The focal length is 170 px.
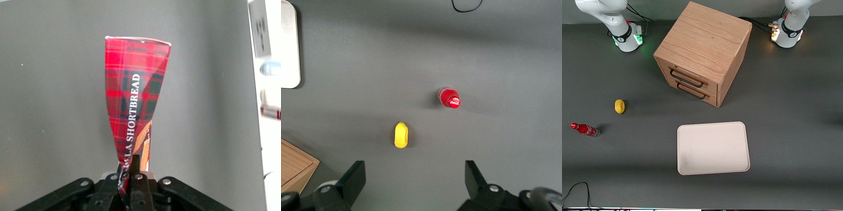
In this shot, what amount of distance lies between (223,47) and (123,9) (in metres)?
0.31

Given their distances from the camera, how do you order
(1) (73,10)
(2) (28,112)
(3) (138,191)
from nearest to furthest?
(3) (138,191)
(1) (73,10)
(2) (28,112)

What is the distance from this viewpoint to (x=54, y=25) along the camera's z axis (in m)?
0.50

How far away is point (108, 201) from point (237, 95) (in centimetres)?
54.3

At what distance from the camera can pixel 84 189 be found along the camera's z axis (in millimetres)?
102

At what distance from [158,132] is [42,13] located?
1.615 feet

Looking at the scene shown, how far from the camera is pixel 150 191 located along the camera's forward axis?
0.318ft

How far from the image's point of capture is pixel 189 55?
507mm

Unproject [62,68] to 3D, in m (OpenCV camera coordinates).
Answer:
(-0.241, -0.119, 0.513)

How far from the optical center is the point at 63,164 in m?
0.55

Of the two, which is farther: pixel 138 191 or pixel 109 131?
pixel 109 131

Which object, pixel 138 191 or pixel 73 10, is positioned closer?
pixel 138 191

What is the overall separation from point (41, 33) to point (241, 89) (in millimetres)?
624

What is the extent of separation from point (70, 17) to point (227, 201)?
764 mm

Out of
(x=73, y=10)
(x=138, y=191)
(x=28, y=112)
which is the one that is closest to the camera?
(x=138, y=191)

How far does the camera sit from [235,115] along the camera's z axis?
0.53m

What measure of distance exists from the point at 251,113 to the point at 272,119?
69mm

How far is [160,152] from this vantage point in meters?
0.55

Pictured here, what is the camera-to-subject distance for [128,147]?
0.378ft

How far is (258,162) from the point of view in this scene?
551 mm

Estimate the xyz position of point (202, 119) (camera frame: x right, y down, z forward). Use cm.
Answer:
(18.9, 3.5, 53.1)

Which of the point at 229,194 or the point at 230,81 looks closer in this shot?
the point at 230,81

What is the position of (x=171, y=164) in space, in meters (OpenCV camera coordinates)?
(0.098, 0.183, 0.551)
